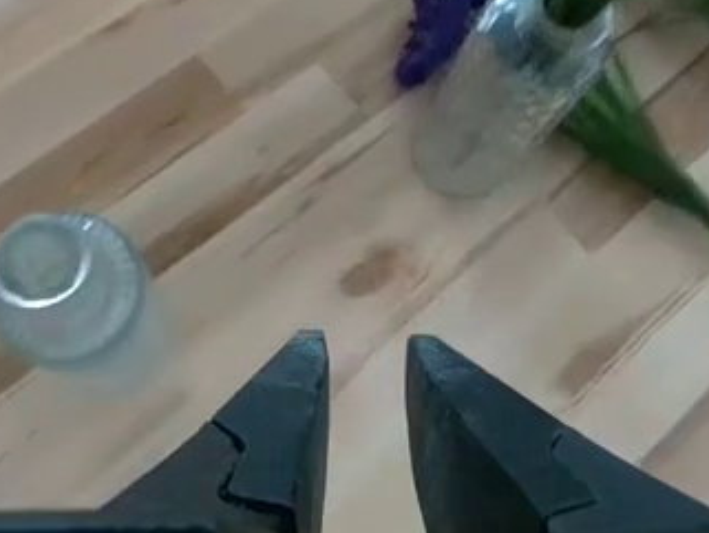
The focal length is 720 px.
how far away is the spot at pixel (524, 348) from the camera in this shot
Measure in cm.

About 36.7 cm

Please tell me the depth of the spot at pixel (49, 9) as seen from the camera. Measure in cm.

About 37.5 cm

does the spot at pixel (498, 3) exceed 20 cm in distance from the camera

Yes

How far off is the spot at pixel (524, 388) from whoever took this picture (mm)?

About 362 mm

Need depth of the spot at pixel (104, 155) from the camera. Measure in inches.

About 14.1 in

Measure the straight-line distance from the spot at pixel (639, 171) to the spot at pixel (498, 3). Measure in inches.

About 5.9 in

